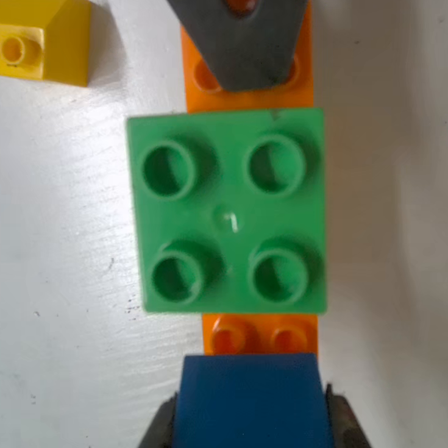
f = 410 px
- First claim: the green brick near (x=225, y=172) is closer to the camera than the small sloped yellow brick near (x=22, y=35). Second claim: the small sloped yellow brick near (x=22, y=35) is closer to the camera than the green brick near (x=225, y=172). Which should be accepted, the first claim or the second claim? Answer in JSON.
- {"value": "the first claim"}
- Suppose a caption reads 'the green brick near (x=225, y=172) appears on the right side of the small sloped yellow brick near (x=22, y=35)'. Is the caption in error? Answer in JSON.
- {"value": "no"}
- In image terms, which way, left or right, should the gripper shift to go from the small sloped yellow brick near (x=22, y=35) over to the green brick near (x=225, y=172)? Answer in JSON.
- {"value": "right"}
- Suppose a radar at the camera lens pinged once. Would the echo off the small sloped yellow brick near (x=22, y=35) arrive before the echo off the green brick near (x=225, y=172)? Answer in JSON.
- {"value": "no"}
